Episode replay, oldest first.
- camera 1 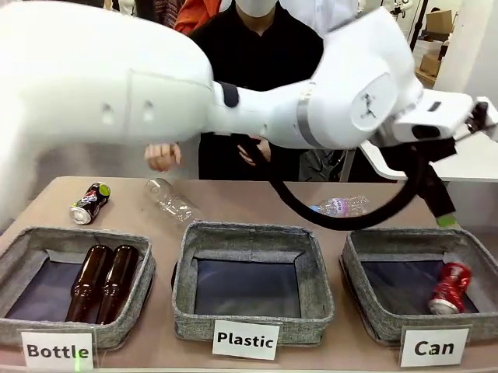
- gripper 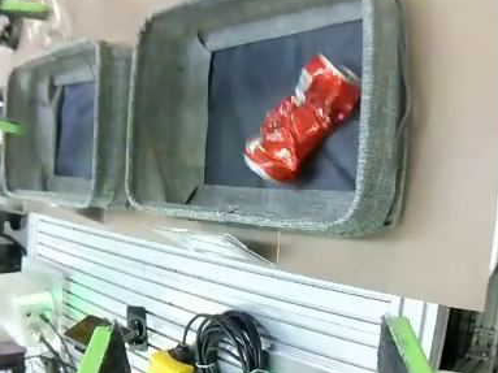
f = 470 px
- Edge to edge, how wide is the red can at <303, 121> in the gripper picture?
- 5.1 cm.
